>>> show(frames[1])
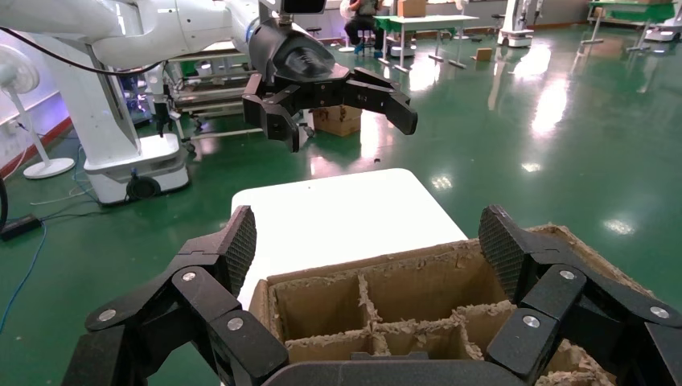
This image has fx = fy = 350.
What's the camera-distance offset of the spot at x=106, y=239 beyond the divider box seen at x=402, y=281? ~1.57 metres
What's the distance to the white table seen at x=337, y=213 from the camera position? ~0.96 metres
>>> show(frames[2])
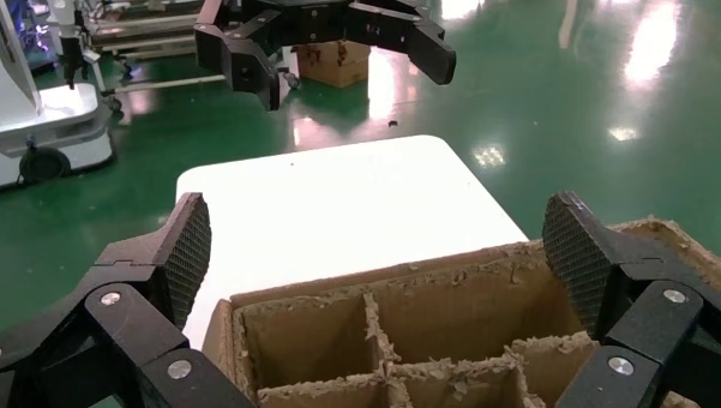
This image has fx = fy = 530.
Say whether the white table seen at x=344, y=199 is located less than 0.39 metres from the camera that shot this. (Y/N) N
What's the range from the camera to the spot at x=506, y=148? ~2.52 metres
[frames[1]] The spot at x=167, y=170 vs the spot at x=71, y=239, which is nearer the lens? the spot at x=71, y=239
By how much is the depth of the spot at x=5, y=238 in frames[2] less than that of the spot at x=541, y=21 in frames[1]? 5.30 metres
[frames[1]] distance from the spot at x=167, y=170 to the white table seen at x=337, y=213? ~1.79 metres
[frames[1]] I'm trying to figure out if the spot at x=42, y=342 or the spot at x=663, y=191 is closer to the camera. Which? the spot at x=42, y=342
